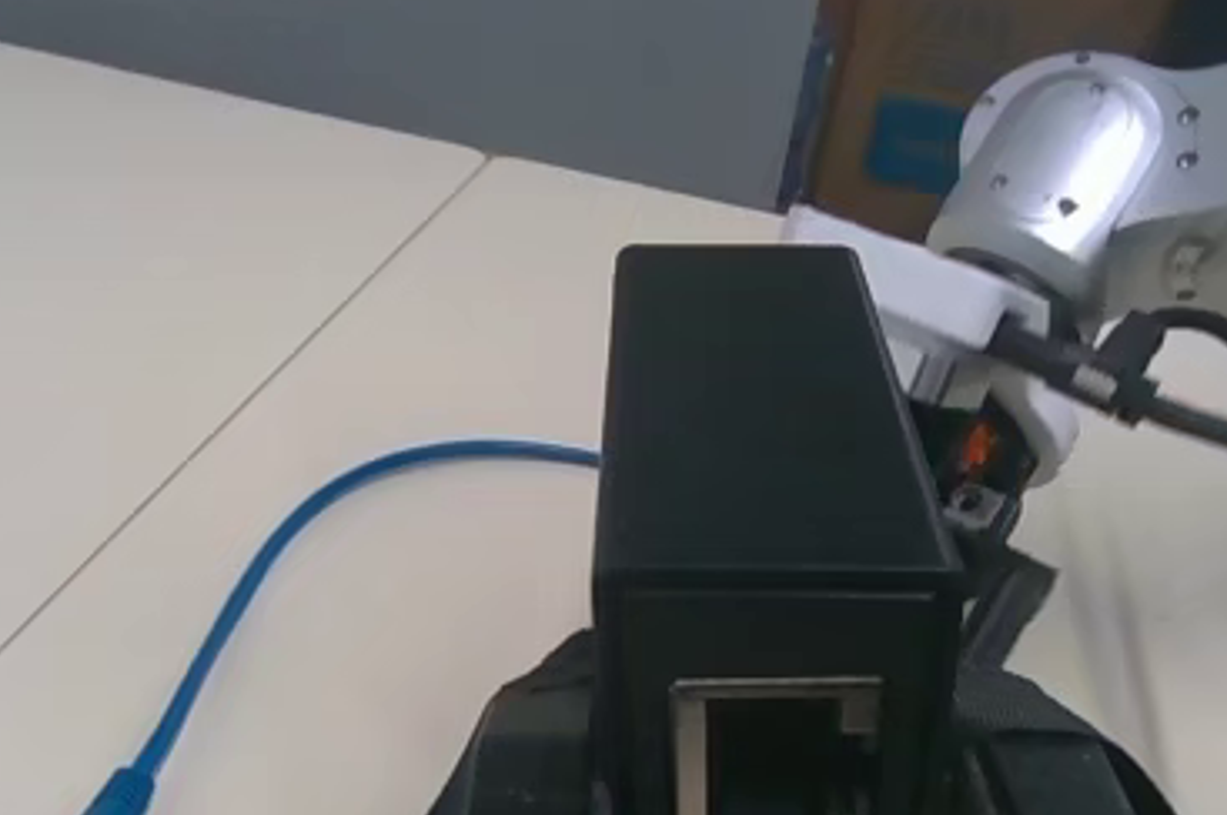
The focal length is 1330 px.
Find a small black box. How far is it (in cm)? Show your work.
Position in the image: (780, 576)
Endpoints: (596, 719), (947, 719)
Size in the image = 947 - 596 = 351 px
Actual size ≈ 2.0 cm
Depth = focal length · actual size / size in the image = 1330 · 2.0 / 351 = 7.6 cm
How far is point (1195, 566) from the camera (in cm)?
45.6
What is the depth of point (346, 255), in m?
0.549
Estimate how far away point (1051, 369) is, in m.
0.300
